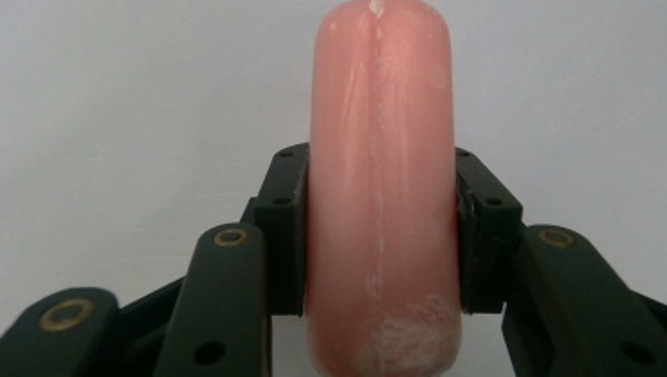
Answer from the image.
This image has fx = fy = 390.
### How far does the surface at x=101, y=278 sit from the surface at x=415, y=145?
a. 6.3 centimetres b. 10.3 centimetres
b.

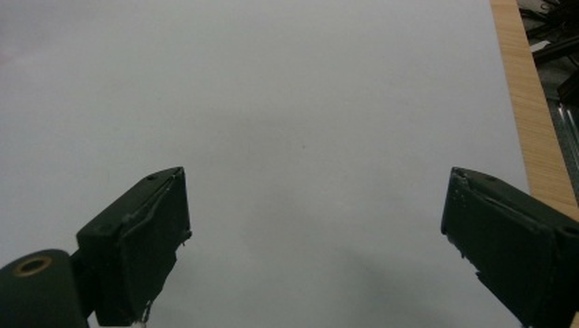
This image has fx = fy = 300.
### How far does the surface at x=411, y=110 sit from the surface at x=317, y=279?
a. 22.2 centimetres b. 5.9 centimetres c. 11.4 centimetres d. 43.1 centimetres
c.

